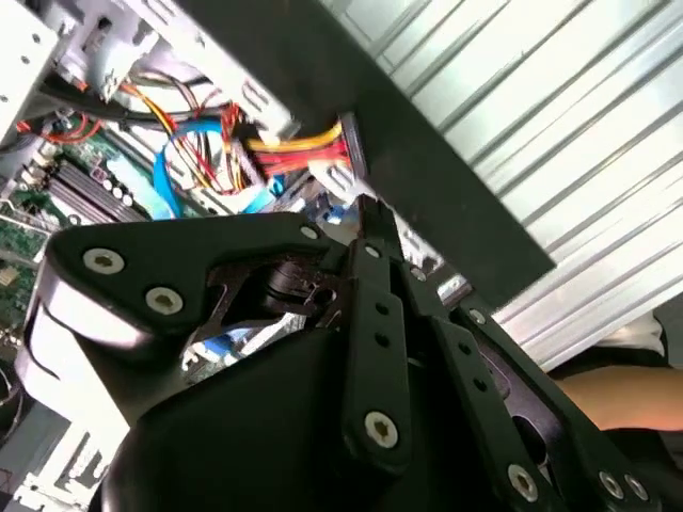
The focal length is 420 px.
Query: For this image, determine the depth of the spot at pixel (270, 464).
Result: 6.0 cm
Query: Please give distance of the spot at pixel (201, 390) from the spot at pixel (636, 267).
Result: 45.4 cm
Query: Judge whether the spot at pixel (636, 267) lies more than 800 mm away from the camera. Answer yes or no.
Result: No
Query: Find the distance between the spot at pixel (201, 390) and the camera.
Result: 6.5 cm
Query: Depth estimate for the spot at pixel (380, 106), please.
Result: 16.2 cm
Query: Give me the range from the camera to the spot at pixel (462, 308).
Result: 12.5 cm
